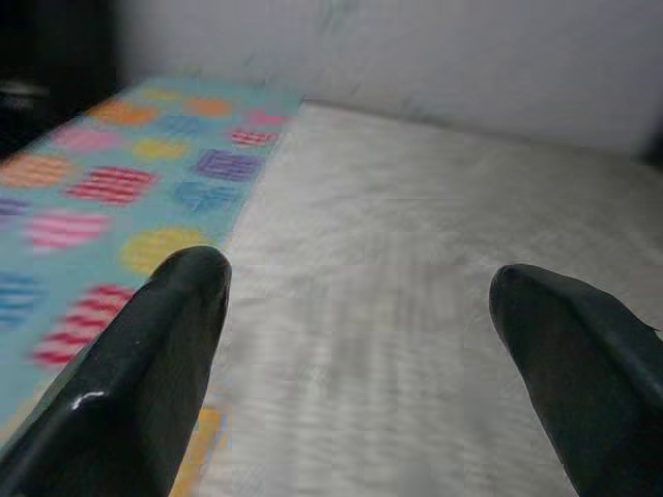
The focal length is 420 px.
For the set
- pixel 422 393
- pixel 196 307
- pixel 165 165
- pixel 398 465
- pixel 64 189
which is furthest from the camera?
pixel 165 165

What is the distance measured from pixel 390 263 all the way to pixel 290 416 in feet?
1.148

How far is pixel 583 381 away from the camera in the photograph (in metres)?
0.069

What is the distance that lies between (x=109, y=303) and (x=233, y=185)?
15.41 inches

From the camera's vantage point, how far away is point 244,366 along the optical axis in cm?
53.3

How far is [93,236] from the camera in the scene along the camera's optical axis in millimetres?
692

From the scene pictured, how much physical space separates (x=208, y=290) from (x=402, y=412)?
47.1 centimetres

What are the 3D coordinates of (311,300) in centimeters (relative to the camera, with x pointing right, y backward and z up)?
(-3.6, -64.6, -7.8)

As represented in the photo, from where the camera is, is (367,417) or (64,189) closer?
(367,417)

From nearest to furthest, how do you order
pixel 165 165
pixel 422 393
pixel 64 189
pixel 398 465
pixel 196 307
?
pixel 196 307, pixel 398 465, pixel 422 393, pixel 64 189, pixel 165 165

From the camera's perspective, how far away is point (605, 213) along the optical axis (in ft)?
3.558

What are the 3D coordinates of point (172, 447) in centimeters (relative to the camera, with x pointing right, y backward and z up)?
(-2.9, -7.4, -3.5)

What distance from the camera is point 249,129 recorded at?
115.3 cm

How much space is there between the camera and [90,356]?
0.061m

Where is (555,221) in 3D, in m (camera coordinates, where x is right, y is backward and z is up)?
(0.524, -0.999, 0.069)

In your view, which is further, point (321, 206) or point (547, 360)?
point (321, 206)

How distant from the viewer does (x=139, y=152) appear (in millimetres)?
944

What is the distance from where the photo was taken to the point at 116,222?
73.2 centimetres

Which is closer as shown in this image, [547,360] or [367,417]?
[547,360]

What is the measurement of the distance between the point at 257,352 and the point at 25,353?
0.884 ft

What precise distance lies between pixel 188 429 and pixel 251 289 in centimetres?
57.7

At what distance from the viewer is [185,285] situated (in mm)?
81

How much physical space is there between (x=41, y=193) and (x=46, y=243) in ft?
0.533
